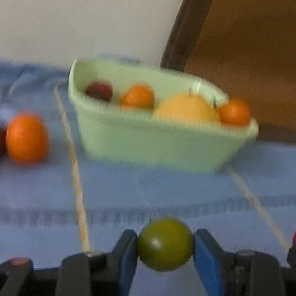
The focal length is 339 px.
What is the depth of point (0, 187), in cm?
21.5
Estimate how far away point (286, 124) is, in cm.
51.3
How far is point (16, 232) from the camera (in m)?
0.186
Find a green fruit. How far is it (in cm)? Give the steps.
Position in the image: (164, 244)
Edge pixels: (164, 217), (164, 271)
Span in the image = 271 - 217 = 54 px
Real span ≈ 2.5 cm
Distance = focal length · real span / span in the image = 339 · 2.5 / 54 = 15.7 cm
